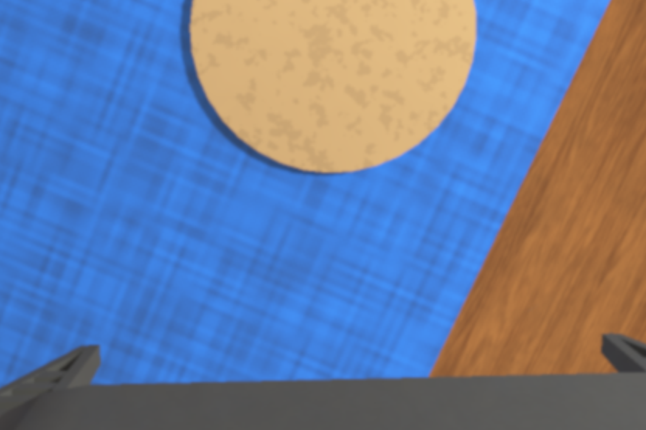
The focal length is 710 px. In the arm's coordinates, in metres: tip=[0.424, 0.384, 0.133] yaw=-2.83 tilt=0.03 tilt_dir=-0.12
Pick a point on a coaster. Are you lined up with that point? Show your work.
Coaster: pixel (333, 27)
Spot straight below the gripper: (339, 242)
Offset right in the picture ≈ -0.001 m
Offset up in the picture ≈ 0.070 m
Picture right, in the arm's axes = (cos(yaw), sin(yaw)) = (cos(-2.83), sin(-2.83)) = (-0.952, -0.307)
Picture up, in the arm's axes = (-sin(yaw), cos(yaw)) = (0.307, -0.952)
Move = offset right · picture right + offset up · picture up = -0.001 · (-0.952, -0.307) + 0.070 · (0.307, -0.952) = (0.022, -0.066) m
Goal = tip + move = (0.424, 0.384) + (0.022, -0.066) = (0.446, 0.318) m
Distance to move = √(0.022² + (-0.066)²) = 0.070 m
Lined up (within 0.02 m)? 0.070 ≥ 0.02, so no
